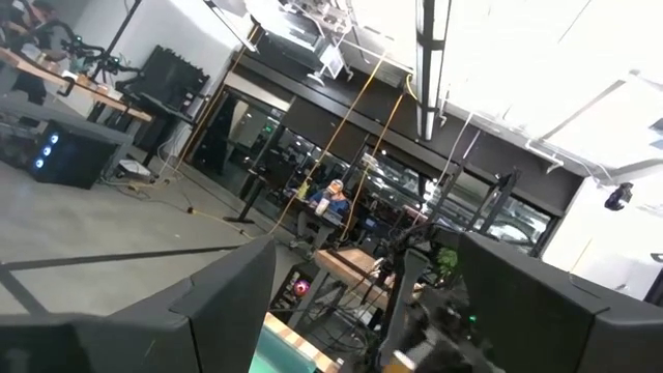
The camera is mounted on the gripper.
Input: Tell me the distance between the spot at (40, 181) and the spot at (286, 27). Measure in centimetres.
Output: ~325.2 cm
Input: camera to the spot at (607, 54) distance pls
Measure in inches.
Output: ~105.2 in
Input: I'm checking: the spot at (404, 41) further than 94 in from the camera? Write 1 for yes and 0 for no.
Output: 1
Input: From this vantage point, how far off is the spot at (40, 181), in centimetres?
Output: ~275.4 cm
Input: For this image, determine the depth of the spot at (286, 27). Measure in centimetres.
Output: ~446.7 cm
